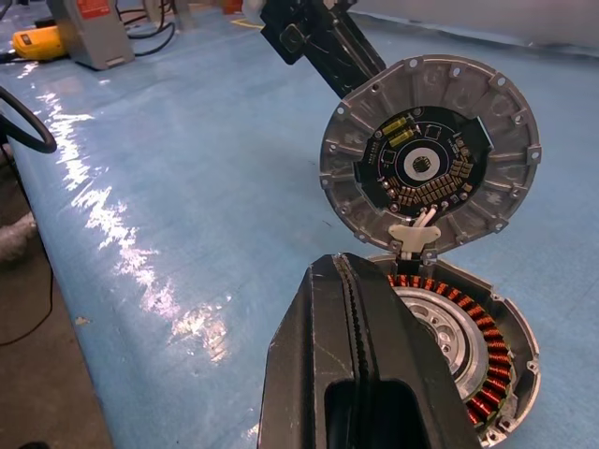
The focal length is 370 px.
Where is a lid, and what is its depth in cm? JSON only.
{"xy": [431, 150], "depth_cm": 17.0}
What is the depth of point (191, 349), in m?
0.203
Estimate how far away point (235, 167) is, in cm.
34.4
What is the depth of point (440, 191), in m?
0.178
